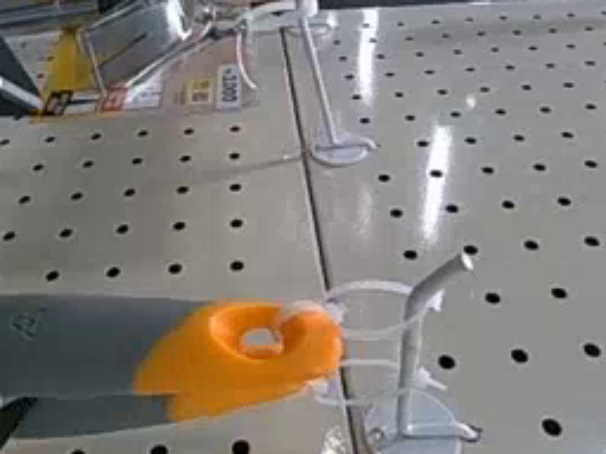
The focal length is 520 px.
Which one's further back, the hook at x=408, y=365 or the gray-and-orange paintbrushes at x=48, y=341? The hook.
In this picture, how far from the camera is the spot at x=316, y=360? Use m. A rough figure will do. It's 0.10 metres away.
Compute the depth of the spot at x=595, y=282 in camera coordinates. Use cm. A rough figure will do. Its depth is about 23 centimetres.
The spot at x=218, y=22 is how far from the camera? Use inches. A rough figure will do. 10 inches.
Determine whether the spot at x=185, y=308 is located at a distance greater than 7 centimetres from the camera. Yep.
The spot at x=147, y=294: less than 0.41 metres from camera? Yep.
